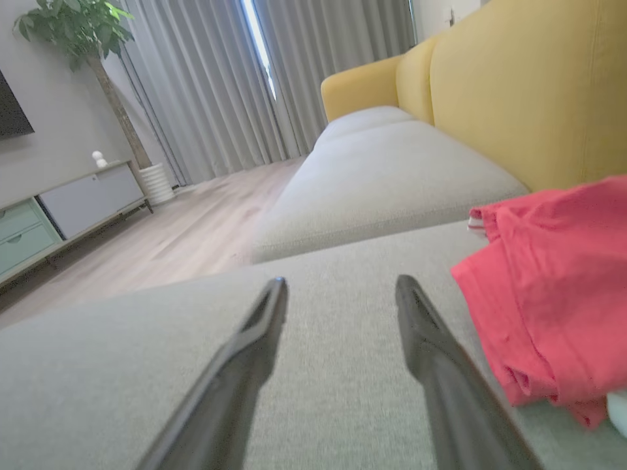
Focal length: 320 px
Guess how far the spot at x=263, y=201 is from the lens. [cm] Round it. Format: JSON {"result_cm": 232}
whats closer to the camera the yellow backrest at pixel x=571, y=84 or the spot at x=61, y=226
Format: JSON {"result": "yellow backrest at pixel x=571, y=84"}
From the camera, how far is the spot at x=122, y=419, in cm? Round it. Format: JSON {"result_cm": 24}
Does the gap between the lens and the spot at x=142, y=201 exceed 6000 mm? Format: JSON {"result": false}
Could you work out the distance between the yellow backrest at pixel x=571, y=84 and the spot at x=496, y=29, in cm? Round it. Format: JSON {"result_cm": 31}
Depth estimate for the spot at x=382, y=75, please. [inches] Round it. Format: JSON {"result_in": 99}
